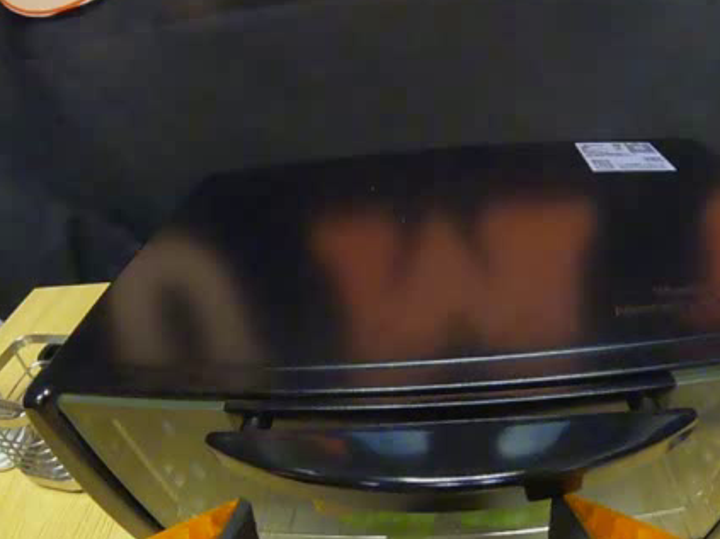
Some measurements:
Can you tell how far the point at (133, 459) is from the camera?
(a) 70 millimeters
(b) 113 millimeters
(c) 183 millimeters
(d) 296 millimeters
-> c
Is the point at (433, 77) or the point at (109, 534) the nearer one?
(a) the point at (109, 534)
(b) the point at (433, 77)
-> a
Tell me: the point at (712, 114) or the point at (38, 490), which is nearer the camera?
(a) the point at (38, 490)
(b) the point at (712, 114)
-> a
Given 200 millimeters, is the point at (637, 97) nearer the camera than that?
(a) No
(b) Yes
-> a
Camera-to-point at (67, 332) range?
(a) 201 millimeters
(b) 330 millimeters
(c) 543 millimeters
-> c
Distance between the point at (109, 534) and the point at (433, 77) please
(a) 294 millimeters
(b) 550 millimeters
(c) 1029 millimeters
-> b
